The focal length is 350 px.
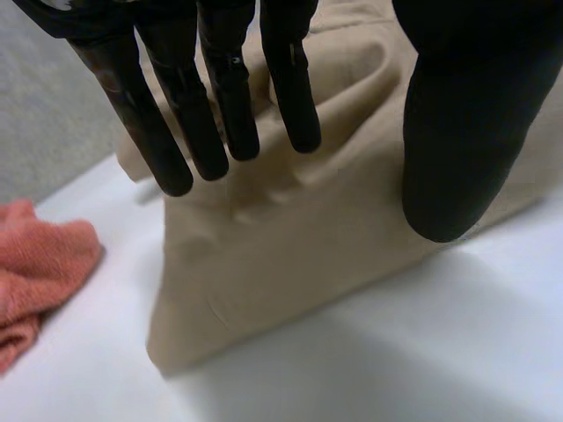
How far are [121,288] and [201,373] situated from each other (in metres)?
0.092

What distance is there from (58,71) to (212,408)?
0.563m

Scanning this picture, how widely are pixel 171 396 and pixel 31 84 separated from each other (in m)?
0.539

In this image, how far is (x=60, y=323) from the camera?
191 millimetres

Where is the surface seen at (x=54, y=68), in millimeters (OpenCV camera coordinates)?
(-331, -212, 496)

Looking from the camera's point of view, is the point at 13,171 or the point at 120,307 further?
the point at 13,171

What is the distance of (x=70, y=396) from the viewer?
143 mm

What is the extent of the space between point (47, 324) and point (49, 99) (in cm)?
43.3

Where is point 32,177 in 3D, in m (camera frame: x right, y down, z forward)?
(-0.368, -0.054, 0.503)

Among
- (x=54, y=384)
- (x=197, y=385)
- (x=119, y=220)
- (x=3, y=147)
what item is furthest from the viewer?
(x=3, y=147)

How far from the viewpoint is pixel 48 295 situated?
19.8cm

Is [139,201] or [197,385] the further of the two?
[139,201]

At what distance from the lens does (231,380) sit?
0.119 meters

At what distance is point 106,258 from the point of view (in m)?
0.234

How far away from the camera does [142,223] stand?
254mm

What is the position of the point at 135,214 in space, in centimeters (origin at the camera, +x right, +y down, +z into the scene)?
(-11.7, 0.0, 27.5)

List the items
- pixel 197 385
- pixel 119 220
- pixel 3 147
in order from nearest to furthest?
pixel 197 385, pixel 119 220, pixel 3 147

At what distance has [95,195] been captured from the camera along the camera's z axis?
38.5cm

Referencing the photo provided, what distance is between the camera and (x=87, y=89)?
526mm

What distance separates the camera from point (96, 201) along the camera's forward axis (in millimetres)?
363

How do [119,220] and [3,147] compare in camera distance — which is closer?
[119,220]

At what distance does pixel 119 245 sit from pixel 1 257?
0.067 meters

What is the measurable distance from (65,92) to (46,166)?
0.374 ft
